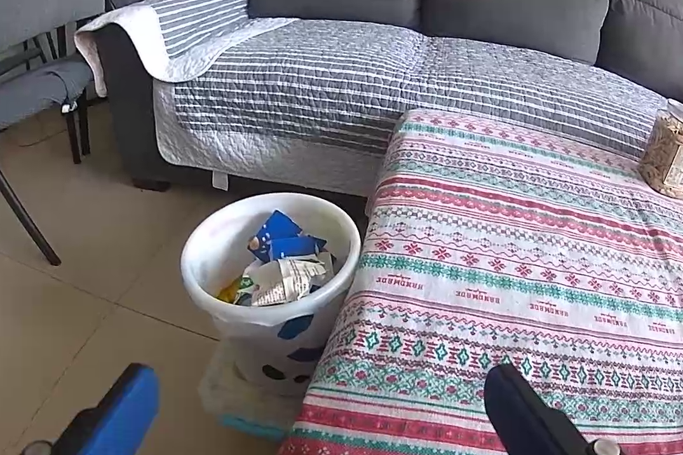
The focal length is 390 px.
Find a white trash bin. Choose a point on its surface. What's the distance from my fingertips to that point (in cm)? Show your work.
Where the fingertips would meet: pixel (320, 360), depth: about 13.1 cm
White trash bin: pixel (278, 344), depth: about 37.5 cm
Ahead = object depth - fingertip depth = 37.5 - 13.1 = 24.4 cm
Right of the fingertips: about -4.1 cm
Down from the fingertips: about 5.0 cm
Distance = sqrt(ahead^2 + right^2 + down^2) = sqrt(24.4^2 + (-4.1)^2 + 5.0^2) = 25.2 cm
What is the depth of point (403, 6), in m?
0.95
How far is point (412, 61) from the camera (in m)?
0.74
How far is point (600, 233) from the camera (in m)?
0.39
